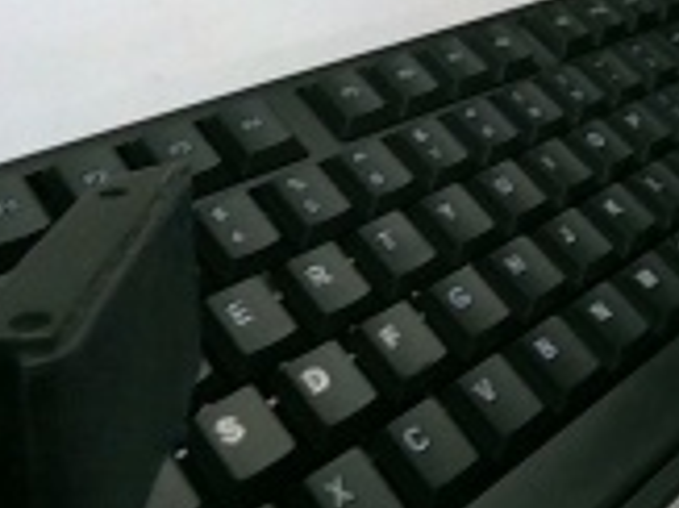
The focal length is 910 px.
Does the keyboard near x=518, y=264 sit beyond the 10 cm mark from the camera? yes
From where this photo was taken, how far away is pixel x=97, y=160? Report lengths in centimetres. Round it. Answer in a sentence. The camera is separated from pixel x=97, y=160 by 18 cm.
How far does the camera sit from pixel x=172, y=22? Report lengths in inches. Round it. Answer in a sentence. Pixel x=172, y=22 lies at roughly 10 in from the camera.
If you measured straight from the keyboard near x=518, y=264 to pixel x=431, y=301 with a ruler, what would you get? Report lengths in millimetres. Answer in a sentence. The segment joining the keyboard near x=518, y=264 and pixel x=431, y=301 has a length of 24 mm.
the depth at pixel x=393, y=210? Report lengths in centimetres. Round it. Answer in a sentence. From the viewpoint of this photo, pixel x=393, y=210 is 20 cm away.
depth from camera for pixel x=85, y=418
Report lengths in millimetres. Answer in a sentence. From where the picture was taken, pixel x=85, y=418 is about 76 mm away.
